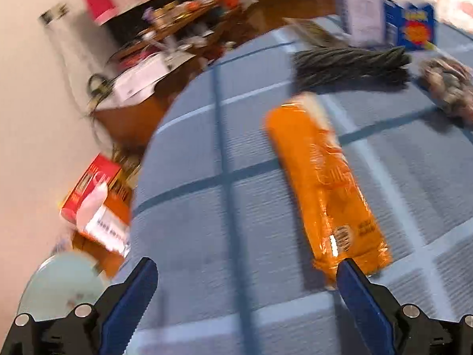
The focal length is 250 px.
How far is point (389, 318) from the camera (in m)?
0.065
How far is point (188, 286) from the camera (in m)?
0.137
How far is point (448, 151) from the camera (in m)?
0.140
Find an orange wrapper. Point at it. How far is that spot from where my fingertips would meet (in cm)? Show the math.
Where the fingertips would meet: pixel (246, 259), depth ≈ 13.1 cm
Orange wrapper: pixel (340, 223), depth ≈ 12.0 cm
Forward = object depth − fingertip depth = 12.0 − 13.1 = -1.1 cm
Right of the fingertips ≈ 4.9 cm
Down from the fingertips ≈ -2.0 cm
Distance = √(forward² + right² + down²) = √((-1.1)² + 4.9² + (-2.0)²) = 5.4 cm
